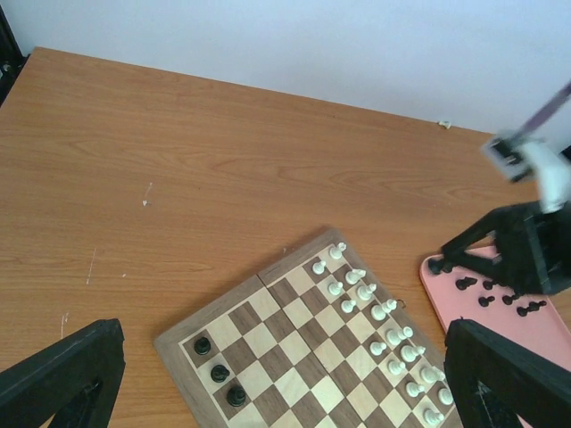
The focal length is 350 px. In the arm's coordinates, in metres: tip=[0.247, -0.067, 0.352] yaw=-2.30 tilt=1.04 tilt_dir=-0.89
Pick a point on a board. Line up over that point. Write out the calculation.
Board: at (282, 334)
Spot straight below the gripper: (202, 414)
Gap right in the image ~ 0.082 m
Gap up in the image ~ 0.085 m
Image right, in the arm's axes = (cos(yaw), sin(yaw)) = (cos(-2.30), sin(-2.30)) = (-0.666, -0.746)
Image up, in the arm's axes = (-sin(yaw), cos(yaw)) = (0.746, -0.666)
Move = gap right * image right + gap up * image up = 0.082 * (-0.666, -0.746) + 0.085 * (0.746, -0.666) = (0.009, -0.118) m
Target = tip + move = (0.247, -0.067) + (0.009, -0.118) = (0.256, -0.185) m
Distance to move = sqrt(0.009**2 + (-0.118)**2) = 0.118 m
Lined up to begin with (within 0.02 m)? 0.118 >= 0.02, so no
